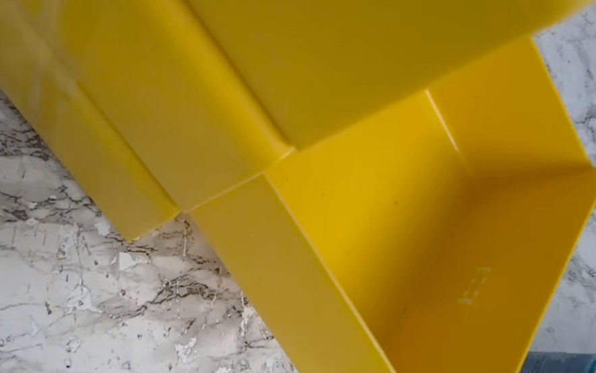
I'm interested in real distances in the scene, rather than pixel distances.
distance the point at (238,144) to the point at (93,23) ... 0.059 m
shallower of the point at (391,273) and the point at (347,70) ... the point at (347,70)
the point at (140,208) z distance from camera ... 0.204 m
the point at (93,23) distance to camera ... 0.138 m
